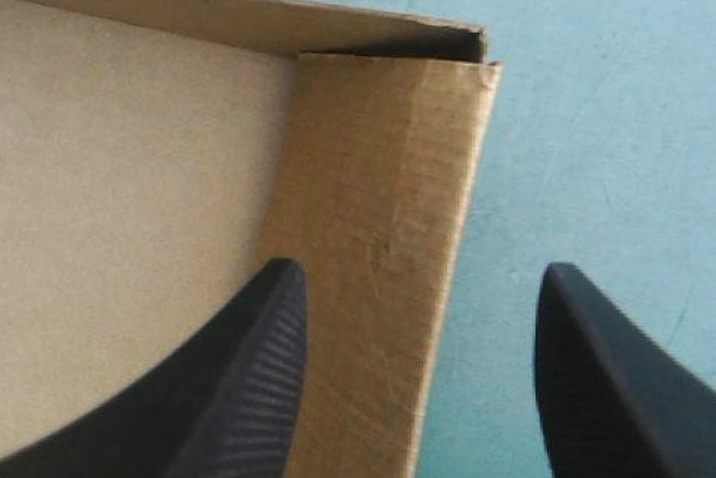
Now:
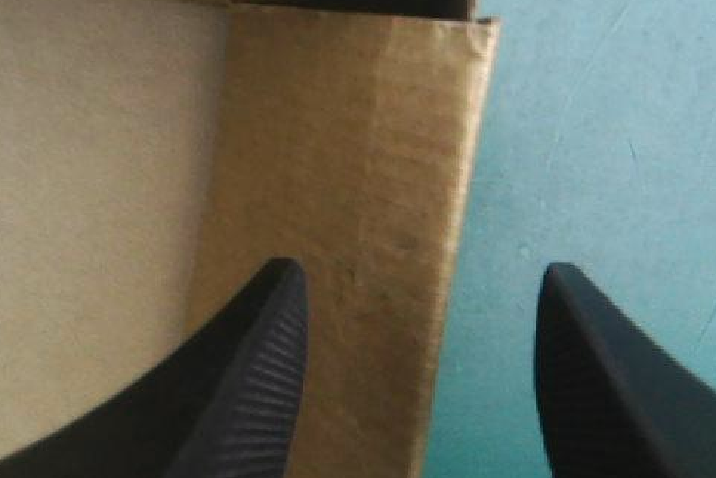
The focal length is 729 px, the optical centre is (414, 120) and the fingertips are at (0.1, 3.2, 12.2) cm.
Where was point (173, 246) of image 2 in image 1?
[228, 250]
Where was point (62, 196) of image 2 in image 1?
[143, 203]
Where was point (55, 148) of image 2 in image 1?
[141, 164]
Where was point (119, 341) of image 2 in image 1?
[176, 329]
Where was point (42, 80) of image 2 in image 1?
[136, 108]
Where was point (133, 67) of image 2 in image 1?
[210, 101]
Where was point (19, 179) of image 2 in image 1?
[110, 188]
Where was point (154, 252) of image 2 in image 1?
[212, 255]
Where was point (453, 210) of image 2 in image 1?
[462, 195]
